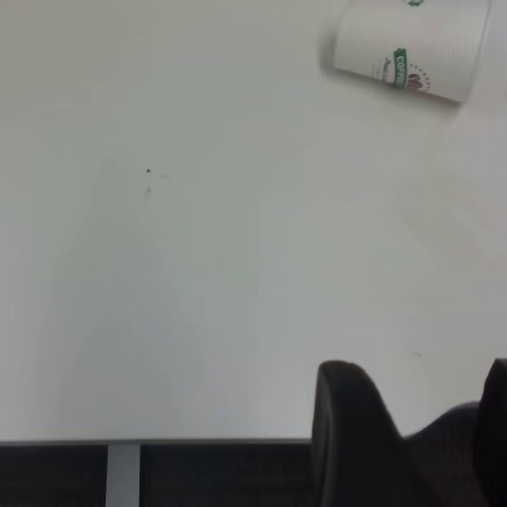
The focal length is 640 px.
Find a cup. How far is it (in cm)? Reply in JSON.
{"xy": [407, 48], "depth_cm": 55.0}
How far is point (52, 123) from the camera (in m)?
0.604
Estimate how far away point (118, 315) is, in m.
0.520
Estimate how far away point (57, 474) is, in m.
1.248
